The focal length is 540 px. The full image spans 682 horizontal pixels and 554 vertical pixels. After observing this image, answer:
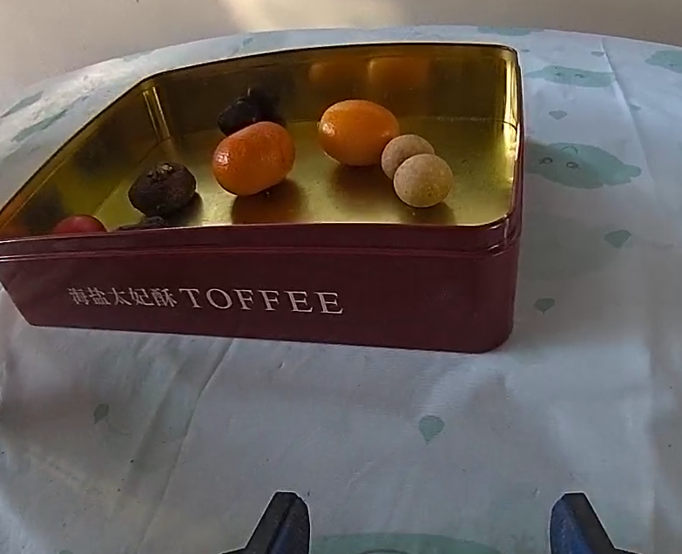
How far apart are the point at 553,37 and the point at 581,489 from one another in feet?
1.361

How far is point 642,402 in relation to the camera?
0.145 metres

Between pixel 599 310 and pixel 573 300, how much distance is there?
0.011 meters

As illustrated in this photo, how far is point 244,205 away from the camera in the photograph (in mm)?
270

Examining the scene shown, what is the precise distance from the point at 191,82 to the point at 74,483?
0.836 feet

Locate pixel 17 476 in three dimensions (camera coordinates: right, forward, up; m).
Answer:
(-0.129, 0.171, -0.069)

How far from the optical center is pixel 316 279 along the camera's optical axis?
16.9cm

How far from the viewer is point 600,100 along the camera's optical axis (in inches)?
12.21

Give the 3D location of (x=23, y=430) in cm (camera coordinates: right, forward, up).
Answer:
(-13.4, 18.7, -5.6)

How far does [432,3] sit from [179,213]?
0.436 metres

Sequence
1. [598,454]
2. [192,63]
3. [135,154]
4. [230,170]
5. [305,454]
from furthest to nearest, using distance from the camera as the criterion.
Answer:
[192,63] → [135,154] → [230,170] → [305,454] → [598,454]

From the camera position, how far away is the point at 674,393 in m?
0.145

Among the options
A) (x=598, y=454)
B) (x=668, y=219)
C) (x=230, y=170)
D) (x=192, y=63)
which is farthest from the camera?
(x=192, y=63)

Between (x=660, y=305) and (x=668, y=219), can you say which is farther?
(x=668, y=219)

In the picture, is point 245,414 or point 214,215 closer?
point 245,414

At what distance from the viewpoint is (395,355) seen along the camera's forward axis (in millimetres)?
180

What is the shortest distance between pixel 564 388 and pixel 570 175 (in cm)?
13.2

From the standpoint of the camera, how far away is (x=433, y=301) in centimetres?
16.4

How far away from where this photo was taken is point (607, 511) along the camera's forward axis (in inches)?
4.86

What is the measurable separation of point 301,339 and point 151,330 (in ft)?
0.221

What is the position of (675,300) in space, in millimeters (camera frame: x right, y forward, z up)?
(124, 174, -5)

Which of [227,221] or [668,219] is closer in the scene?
[668,219]

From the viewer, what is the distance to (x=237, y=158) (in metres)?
0.252
